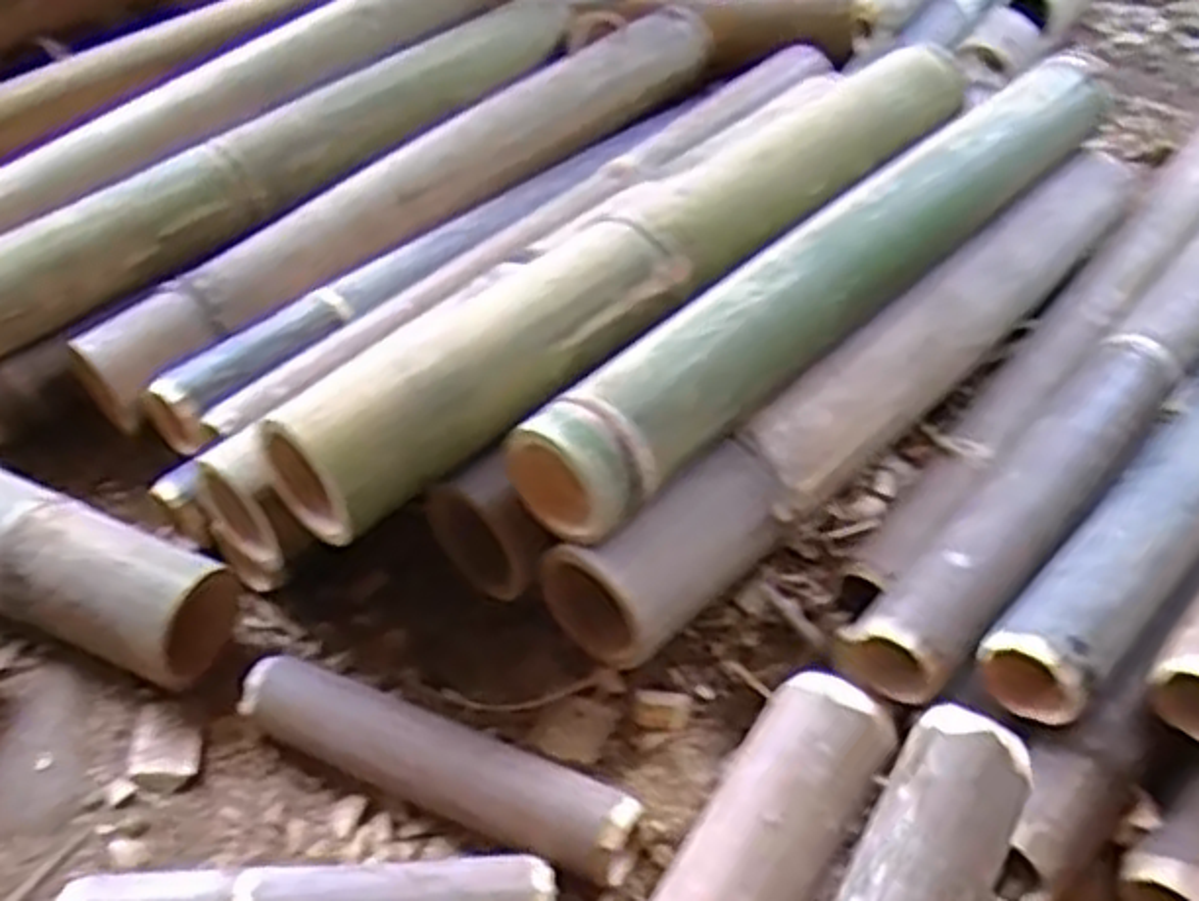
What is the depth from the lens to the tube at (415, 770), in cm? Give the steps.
Edge pixels: (244, 681), (626, 844)
Real size across the line of sight ≈ 23.4 cm
Apparent size = √((626 - 244)² + (844 - 681)²) = 415 px
Focal length ≈ 1150 px
Depth = focal length × real size / apparent size = 1150 × 23.4 / 415 = 64.8 cm
